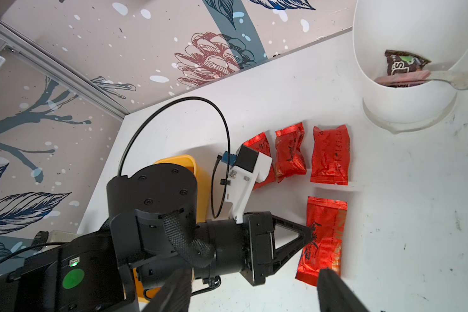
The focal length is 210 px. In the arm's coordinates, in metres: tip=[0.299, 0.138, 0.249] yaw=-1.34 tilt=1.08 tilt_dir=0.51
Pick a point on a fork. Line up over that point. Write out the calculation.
Fork: at (464, 80)
Spot straight below the gripper: (337, 291)
Gap right in the picture ≈ 0.158 m
Gap up in the picture ≈ 0.150 m
Picture right, in the arm's axes = (cos(yaw), sin(yaw)) = (cos(-1.34), sin(-1.34)) = (0.229, -0.973)
Picture up, in the arm's axes = (-sin(yaw), cos(yaw)) = (0.973, 0.229)
Move = gap right · picture right + gap up · picture up = 0.158 · (0.229, -0.973) + 0.150 · (0.973, 0.229) = (0.182, -0.119) m
Goal = tip + move = (0.299, 0.138) + (0.182, -0.119) = (0.481, 0.019) m
Distance to move = √(0.182² + (-0.119)²) = 0.217 m
Lined up already (within 0.02 m)? 0.217 ≥ 0.02, so no
